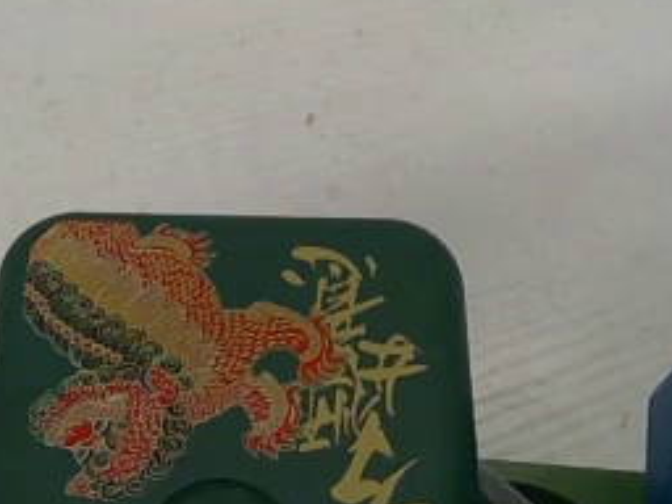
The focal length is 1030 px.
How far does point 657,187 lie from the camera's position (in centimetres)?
24.1

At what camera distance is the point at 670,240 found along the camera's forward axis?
23.5 centimetres

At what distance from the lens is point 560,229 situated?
233 millimetres

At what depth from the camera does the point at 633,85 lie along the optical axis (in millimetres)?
251

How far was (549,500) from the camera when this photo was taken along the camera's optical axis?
168mm

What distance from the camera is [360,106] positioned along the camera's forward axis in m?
0.239

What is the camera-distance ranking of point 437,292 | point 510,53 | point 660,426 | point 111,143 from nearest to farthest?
point 437,292, point 660,426, point 111,143, point 510,53

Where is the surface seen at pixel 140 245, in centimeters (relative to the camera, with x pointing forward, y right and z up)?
(12.1, -2.3, 0.1)

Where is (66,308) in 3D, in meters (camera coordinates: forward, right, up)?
(0.116, -0.031, -0.006)

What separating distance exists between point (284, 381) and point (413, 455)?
0.016 m

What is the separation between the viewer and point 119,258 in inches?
4.72

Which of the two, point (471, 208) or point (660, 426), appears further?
point (471, 208)

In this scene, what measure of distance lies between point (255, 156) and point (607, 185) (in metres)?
0.081

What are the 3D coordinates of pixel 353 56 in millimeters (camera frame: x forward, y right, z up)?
(244, 4, 46)

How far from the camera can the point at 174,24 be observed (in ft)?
0.790

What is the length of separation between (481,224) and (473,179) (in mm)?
11

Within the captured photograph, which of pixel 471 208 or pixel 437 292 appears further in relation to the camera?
pixel 471 208

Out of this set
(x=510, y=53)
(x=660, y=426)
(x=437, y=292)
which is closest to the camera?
(x=437, y=292)

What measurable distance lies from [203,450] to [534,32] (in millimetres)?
174

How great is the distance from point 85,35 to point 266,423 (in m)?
0.152

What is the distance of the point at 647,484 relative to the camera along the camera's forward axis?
0.163 meters

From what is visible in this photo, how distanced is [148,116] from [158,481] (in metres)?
0.137
